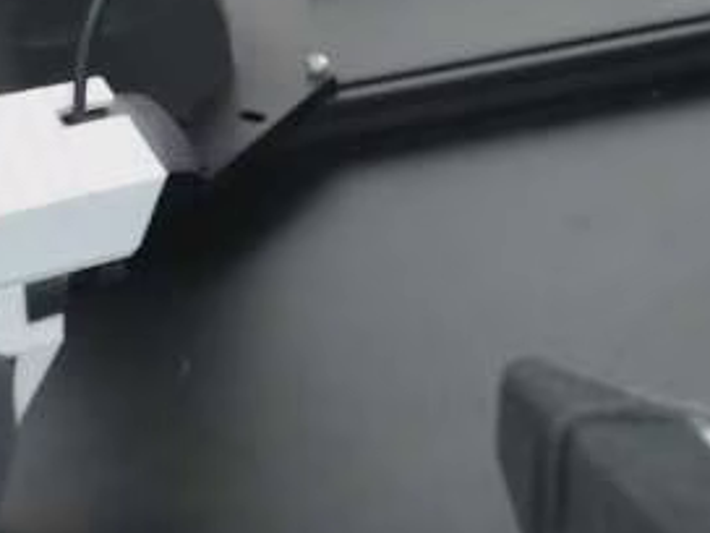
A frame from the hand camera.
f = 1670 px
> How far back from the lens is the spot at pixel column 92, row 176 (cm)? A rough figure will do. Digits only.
42
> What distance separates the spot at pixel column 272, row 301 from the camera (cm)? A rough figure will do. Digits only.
59
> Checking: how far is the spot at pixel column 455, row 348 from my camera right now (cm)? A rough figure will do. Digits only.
56
